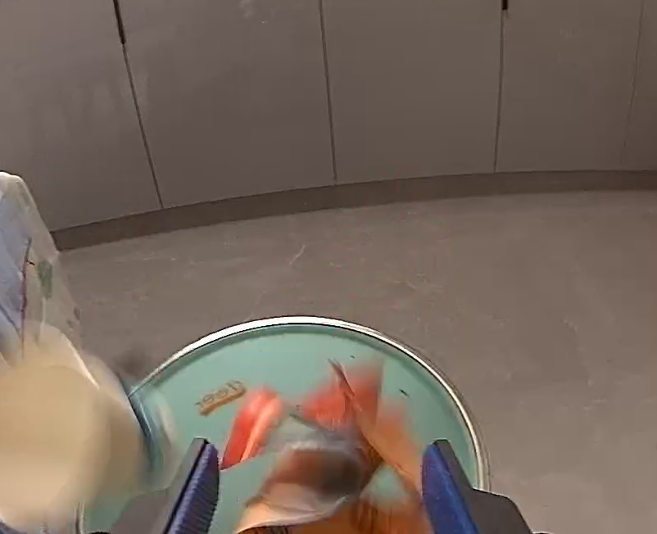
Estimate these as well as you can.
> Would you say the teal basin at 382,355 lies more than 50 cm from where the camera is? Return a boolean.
false
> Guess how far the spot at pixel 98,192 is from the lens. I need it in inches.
44.8
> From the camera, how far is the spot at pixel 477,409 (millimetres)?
750
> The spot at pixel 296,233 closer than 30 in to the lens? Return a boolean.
false
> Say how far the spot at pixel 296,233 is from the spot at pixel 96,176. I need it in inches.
20.0
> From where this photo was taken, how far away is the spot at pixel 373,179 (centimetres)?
121.2
